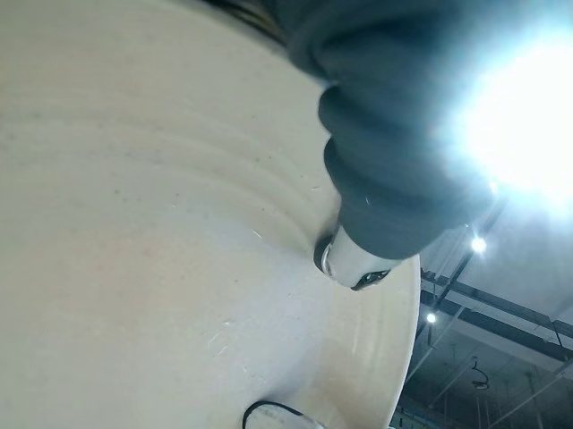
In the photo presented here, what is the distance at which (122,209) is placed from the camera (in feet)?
0.36

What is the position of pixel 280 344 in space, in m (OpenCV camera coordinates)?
(-0.006, 0.056, 0.138)

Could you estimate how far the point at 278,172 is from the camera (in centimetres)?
11.3

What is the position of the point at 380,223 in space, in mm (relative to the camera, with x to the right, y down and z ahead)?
(24, -2, 77)

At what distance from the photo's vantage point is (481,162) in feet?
0.20

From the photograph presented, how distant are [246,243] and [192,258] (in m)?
0.02

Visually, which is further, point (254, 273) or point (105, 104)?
point (254, 273)

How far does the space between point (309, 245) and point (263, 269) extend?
0.02 meters

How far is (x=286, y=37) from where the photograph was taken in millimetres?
68

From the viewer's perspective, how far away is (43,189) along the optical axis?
0.316 ft

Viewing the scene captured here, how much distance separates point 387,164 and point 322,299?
88 mm

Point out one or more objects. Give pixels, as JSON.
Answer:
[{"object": "ceiling lamp", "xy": [527, 126]}, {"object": "plate", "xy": [161, 232]}]

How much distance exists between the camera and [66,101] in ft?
0.29

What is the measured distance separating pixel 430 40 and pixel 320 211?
0.08 m

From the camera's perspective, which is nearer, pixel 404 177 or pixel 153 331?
pixel 404 177

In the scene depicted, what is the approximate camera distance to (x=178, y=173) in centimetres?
10.9

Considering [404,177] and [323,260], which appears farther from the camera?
[323,260]

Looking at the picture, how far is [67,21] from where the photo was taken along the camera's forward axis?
7.5 cm
